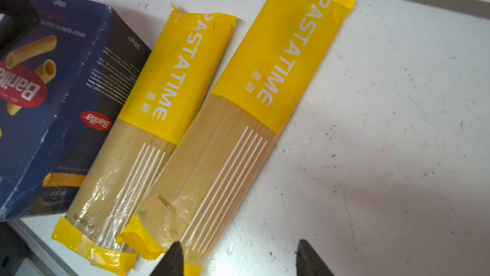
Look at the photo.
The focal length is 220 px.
(1) The yellow PASTATIME bag at pixel (187, 210): left or right of the hand? Tell me briefly.
Solution: Left!
(2) Would you need to slide right to line up with the box at pixel (23, 134)?
Solution: no
(3) 57 millimeters forward along the gripper axis — would that still leave it short of the box at pixel (23, 134)?
Solution: yes
(4) By how much should the gripper move forward to bring its tips level with the yellow PASTATIME bag at pixel (187, 210)? Answer in a sentence.
Solution: I'd say 72 millimeters.
